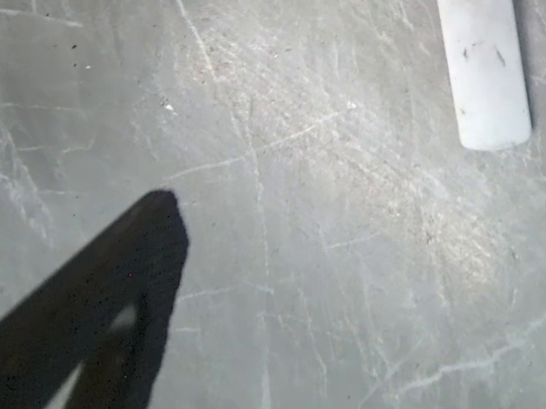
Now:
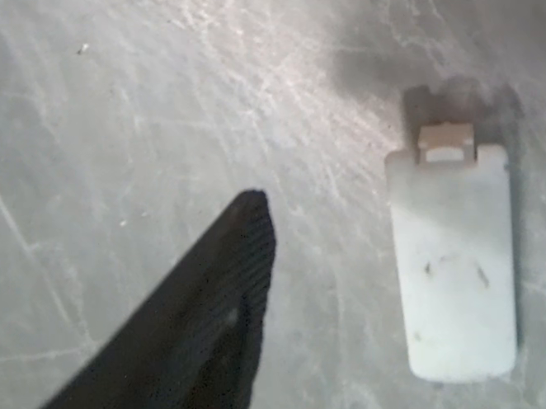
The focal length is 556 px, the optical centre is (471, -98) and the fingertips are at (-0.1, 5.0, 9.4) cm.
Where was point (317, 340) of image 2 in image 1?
[398, 134]
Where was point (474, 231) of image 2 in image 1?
[492, 20]
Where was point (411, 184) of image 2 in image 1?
out of view
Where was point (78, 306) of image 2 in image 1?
[245, 122]
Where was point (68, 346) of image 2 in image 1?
[238, 155]
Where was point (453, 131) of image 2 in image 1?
out of view
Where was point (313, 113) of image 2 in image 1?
out of view
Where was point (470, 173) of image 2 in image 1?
out of view
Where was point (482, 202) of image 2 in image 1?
out of view
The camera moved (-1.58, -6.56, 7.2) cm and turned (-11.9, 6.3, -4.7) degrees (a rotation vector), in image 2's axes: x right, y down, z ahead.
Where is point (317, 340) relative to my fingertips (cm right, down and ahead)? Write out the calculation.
Match in image 1: (398, 134)
Lens distortion: small
Corrected for the turn = (398, 134) rotated by (11.9, -6.3, 4.7) degrees = (327, 2)
Parallax in y = 2 − 340 = -338 px
Pixels from centre = 2 − (-98) = 100 px
Depth = (focal length × move down − pixels from centre × move ahead) / parallax = (556 × (-6.56) − 100 × 7.2) / (-338) = (-3647.36 − 720) / (-338) = -4367.36 / (-338) = 12.9 cm
Right of the camera ≈ -3.6 cm
Down from the camera ≈ 9.5 cm
From the fingertips = (right, down, depth) − fingertips = (-3.6, 9.5, 12.9) − (-0.1, 5.0, 9.4) = (-3.5, 4.5, 3.5) cm
Would the fingertips close on that exact spot? no
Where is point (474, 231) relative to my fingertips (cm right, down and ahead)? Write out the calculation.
Match in image 1: (492, 20)
Lens distortion: small
Corrected for the turn = (492, 20) rotated by (11.9, -6.3, 4.7) degrees = (426, -98)
Parallax in y = -98 − 231 = -329 px
Pixels from centre = -98 − (-98) = 0 px
Depth = (focal length × move down − pixels from centre × move ahead) / parallax = (556 × (-6.56) − 0 × 7.2) / (-329) = (-3647.36 − 0) / (-329) = -3647.36 / (-329) = 11.1 cm
Right of the camera ≈ 0.1 cm
Down from the camera ≈ 6.2 cm
From the fingertips = (right, down, depth) − fingertips = (0.1, 6.2, 11.1) − (-0.1, 5.0, 9.4) = (0.2, 1.2, 1.7) cm
Would the fingertips close on that exact spot? maybe
